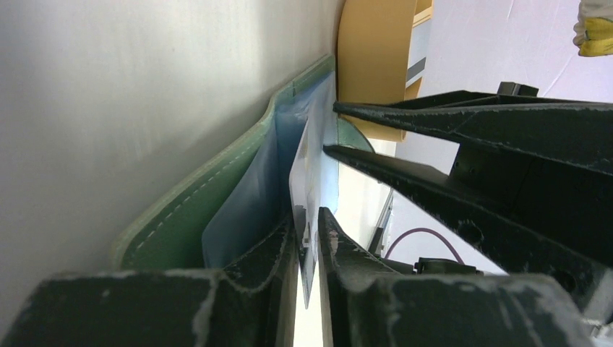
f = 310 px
Looking through the camera, the surface at (474, 326) is about 30 mm away.
As for the surface at (226, 190) and the surface at (140, 187), the farther away is the surface at (226, 190).
Of the surface at (95, 126) and the surface at (243, 57), the one farther from the camera is the surface at (243, 57).
